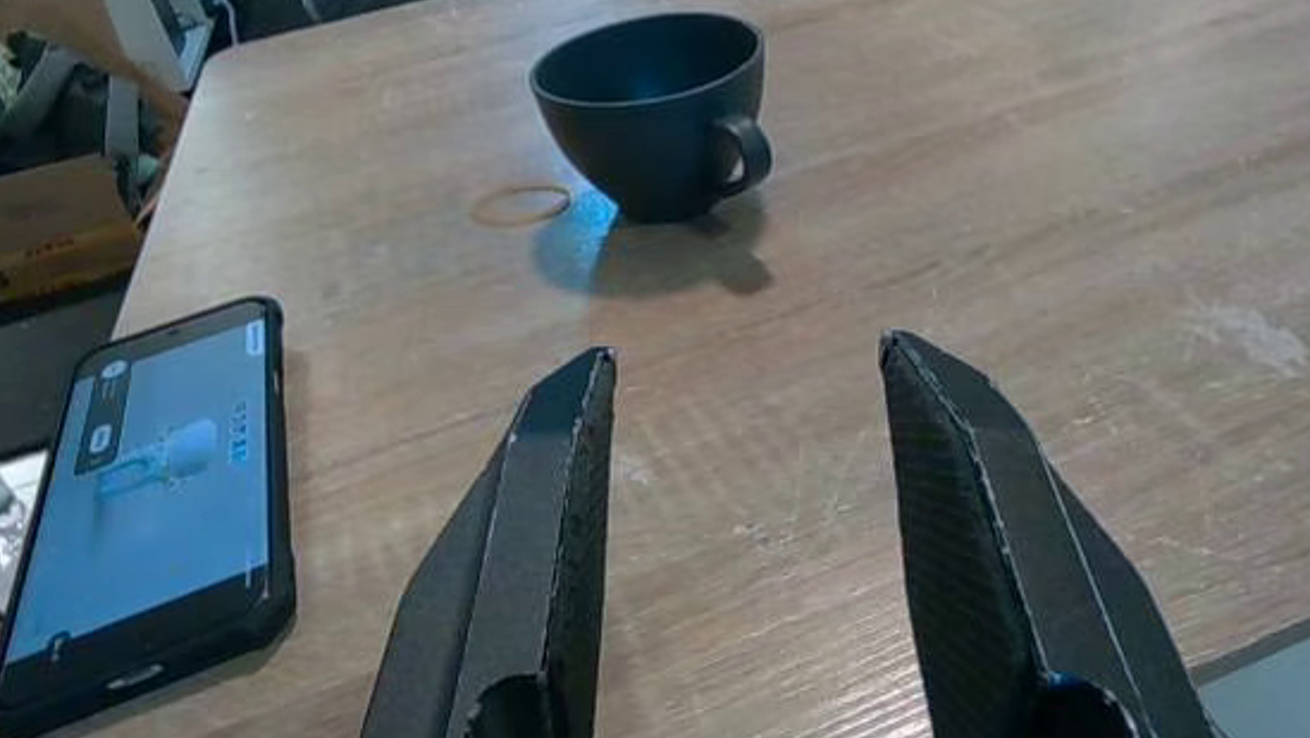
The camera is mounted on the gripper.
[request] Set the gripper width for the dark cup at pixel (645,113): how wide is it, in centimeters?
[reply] It's about 8.7 centimeters across.
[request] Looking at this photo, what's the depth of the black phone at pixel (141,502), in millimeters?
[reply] Roughly 288 millimeters.
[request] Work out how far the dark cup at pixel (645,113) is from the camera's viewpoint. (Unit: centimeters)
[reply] Somewhere near 35.2 centimeters.
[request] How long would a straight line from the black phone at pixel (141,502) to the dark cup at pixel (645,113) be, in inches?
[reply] 8.1 inches
